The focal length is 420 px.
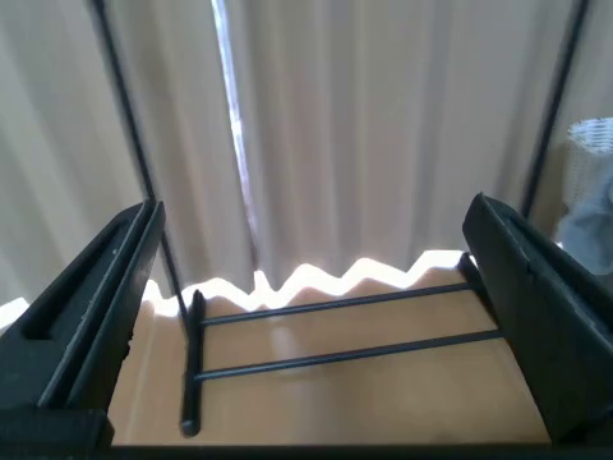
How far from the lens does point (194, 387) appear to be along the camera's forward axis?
2.951 feet

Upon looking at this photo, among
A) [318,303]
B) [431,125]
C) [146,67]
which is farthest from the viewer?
[318,303]

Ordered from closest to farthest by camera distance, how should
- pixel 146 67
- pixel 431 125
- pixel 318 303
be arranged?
1. pixel 146 67
2. pixel 431 125
3. pixel 318 303

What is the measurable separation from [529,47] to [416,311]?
63.5 centimetres

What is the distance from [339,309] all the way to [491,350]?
363 mm

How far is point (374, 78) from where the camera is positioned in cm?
85.6

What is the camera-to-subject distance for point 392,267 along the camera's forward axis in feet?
3.771

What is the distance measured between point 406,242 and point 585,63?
0.533m

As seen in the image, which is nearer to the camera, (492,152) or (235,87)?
(235,87)

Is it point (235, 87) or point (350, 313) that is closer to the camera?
point (235, 87)

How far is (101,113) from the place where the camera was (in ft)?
2.701

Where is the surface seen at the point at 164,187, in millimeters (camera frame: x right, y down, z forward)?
(-330, -101, 940)

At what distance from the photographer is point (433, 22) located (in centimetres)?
79.9

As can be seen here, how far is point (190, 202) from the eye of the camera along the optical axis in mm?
993

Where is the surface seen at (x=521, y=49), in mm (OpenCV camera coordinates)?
(434, -367, 858)

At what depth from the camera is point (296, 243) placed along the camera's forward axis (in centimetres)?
108.0

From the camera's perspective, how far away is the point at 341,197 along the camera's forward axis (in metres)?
0.995

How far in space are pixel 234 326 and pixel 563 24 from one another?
3.199 feet

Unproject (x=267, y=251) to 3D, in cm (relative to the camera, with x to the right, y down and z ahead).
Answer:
(-10.0, 5.1, 104.2)

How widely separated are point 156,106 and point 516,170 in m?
0.848

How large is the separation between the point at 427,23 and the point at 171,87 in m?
0.516

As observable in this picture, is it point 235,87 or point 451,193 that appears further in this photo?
point 451,193

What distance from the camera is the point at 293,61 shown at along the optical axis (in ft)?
2.661
